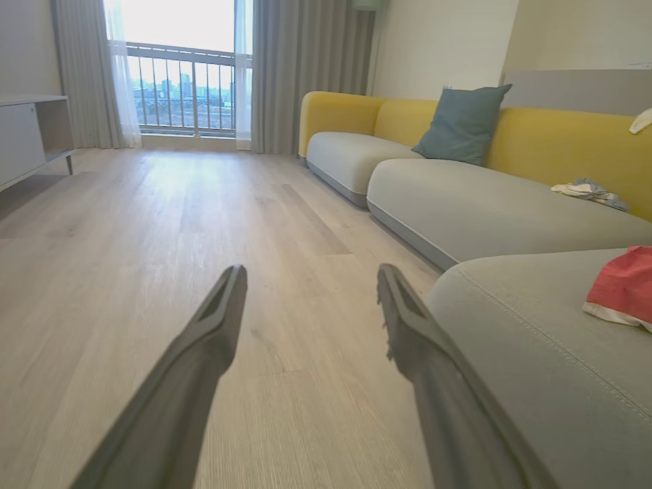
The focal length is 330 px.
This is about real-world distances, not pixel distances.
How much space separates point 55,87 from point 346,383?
325.2cm

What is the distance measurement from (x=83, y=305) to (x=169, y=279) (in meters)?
0.253

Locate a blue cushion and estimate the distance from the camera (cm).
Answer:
(462, 122), 180.6 cm

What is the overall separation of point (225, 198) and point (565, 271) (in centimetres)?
174.7

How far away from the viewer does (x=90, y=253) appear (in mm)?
1224

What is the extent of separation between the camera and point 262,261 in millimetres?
1301

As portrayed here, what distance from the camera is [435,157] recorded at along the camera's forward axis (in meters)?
1.913

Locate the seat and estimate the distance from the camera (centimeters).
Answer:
(541,366), 45.2 centimeters

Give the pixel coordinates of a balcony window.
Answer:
[180, 75]

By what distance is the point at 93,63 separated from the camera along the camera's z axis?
8.800 ft

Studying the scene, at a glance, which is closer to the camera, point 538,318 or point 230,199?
point 538,318

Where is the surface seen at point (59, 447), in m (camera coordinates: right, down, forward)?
(-0.484, 0.371, 0.584)

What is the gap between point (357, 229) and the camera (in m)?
1.721

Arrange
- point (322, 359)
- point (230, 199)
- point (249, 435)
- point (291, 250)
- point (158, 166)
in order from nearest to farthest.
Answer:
point (249, 435) → point (322, 359) → point (291, 250) → point (230, 199) → point (158, 166)

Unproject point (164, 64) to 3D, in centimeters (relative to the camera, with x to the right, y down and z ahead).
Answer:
(-152.4, -170.2, 303.4)

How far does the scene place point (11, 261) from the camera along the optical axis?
3.658ft

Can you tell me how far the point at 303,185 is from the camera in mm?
2387

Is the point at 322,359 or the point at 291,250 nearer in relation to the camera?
the point at 322,359

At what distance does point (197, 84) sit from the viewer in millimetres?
3206

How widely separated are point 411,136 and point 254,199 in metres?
1.225
